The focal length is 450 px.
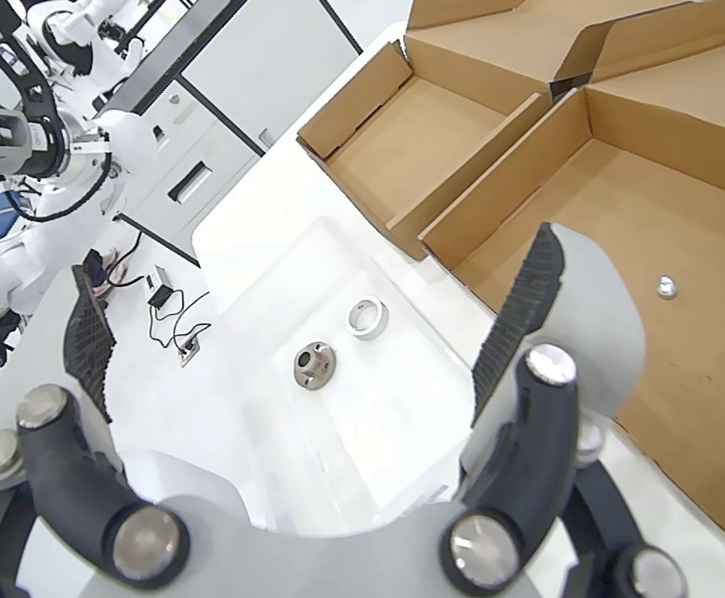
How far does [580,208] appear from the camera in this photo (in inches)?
17.20

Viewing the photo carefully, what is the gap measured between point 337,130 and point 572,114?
0.37m

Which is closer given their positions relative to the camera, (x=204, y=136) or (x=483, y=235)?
(x=483, y=235)

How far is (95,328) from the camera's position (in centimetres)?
9.9

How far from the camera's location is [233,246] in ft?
2.47

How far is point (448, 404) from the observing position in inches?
16.85

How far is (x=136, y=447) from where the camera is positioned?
194.8 centimetres

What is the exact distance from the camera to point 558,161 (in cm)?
46.2

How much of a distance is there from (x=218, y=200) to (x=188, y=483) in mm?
723

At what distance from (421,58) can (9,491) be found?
70.6 cm

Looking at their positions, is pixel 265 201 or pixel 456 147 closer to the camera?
pixel 456 147

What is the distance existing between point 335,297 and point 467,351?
192 mm

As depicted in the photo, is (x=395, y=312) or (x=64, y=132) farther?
(x=395, y=312)

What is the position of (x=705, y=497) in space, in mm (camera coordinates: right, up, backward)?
(216, -126, -301)

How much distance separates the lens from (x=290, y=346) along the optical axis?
57.2 cm

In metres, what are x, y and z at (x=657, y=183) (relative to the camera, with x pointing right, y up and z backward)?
(0.265, 0.103, -0.406)

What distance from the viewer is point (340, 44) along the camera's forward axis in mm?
981

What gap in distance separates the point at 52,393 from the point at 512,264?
0.43 m

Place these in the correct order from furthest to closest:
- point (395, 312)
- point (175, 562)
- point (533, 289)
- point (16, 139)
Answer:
point (395, 312)
point (16, 139)
point (533, 289)
point (175, 562)

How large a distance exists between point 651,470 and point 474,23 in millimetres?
624

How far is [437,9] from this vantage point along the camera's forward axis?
2.115 ft

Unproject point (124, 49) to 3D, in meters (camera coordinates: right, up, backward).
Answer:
(-1.069, 1.094, -1.758)

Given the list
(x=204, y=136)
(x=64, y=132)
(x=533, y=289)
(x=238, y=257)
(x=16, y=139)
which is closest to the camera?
(x=533, y=289)
